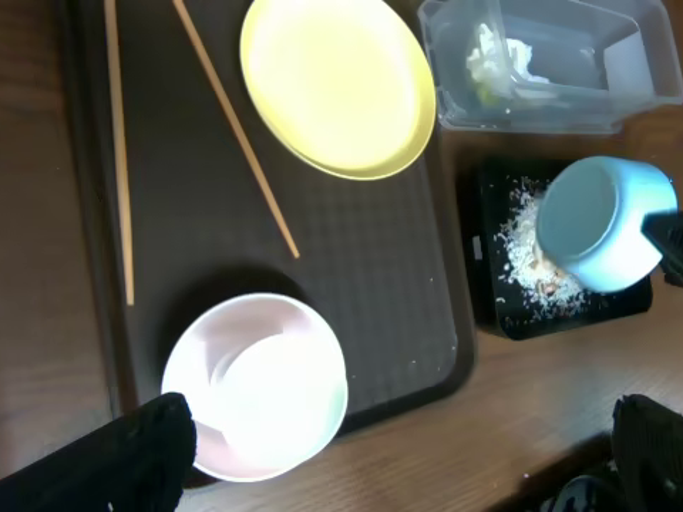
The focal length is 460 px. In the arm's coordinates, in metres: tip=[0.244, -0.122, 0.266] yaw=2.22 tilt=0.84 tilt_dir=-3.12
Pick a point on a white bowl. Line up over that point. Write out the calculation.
White bowl: at (262, 322)
Going straight down, the gripper lands at: (191, 368)
Gap right in the image ≈ 0.044 m
Gap up in the image ≈ 0.031 m
Image right, in the arm's axes = (cos(yaw), sin(yaw)) = (cos(2.22), sin(2.22)) = (-0.605, 0.797)
Image up, in the arm's axes = (-sin(yaw), cos(yaw)) = (-0.797, -0.605)
Move = gap right × image right + gap up × image up = 0.044 × (-0.605, 0.797) + 0.031 × (-0.797, -0.605) = (-0.051, 0.016) m
New position = tip + move = (0.244, -0.122) + (-0.051, 0.016) = (0.193, -0.106) m
Distance to move = √((-0.051)² + 0.016²) = 0.053 m
Lined up before the move (within 0.02 m)? 0.053 ≥ 0.02, so no
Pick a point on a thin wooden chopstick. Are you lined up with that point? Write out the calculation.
Thin wooden chopstick: at (288, 235)
Going straight down, the gripper lands at: (191, 368)
Gap right in the image ≈ 0.067 m
Gap up in the image ≈ 0.102 m
Image right, in the arm's axes = (cos(yaw), sin(yaw)) = (cos(2.22), sin(2.22)) = (-0.605, 0.797)
Image up, in the arm's axes = (-sin(yaw), cos(yaw)) = (-0.797, -0.605)
Move = gap right × image right + gap up × image up = 0.067 × (-0.605, 0.797) + 0.102 × (-0.797, -0.605) = (-0.122, -0.008) m
New position = tip + move = (0.244, -0.122) + (-0.122, -0.008) = (0.122, -0.130) m
Distance to move = √((-0.122)² + (-0.008)²) = 0.122 m
Lined up (within 0.02 m)? 0.122 ≥ 0.02, so no
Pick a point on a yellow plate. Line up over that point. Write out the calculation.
Yellow plate: at (335, 66)
Going straight down, the gripper lands at: (191, 368)
Gap right in the image ≈ 0.099 m
Gap up in the image ≈ 0.261 m
Image right, in the arm's axes = (cos(yaw), sin(yaw)) = (cos(2.22), sin(2.22)) = (-0.605, 0.797)
Image up, in the arm's axes = (-sin(yaw), cos(yaw)) = (-0.797, -0.605)
Move = gap right × image right + gap up × image up = 0.099 × (-0.605, 0.797) + 0.261 × (-0.797, -0.605) = (-0.268, -0.079) m
New position = tip + move = (0.244, -0.122) + (-0.268, -0.079) = (-0.024, -0.201) m
Distance to move = √((-0.268)² + (-0.079)²) = 0.279 m
Lined up before the move (within 0.02 m)? 0.279 ≥ 0.02, so no
